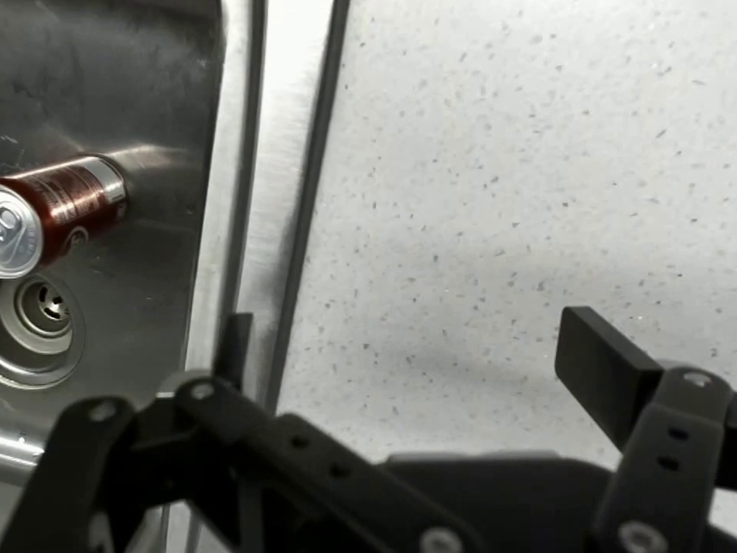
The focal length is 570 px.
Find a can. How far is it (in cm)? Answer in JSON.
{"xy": [29, 213], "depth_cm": 30.1}
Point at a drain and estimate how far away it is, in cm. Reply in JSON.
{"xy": [18, 318], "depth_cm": 47.1}
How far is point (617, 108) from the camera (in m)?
0.22
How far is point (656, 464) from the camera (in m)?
0.09
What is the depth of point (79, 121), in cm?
38.7
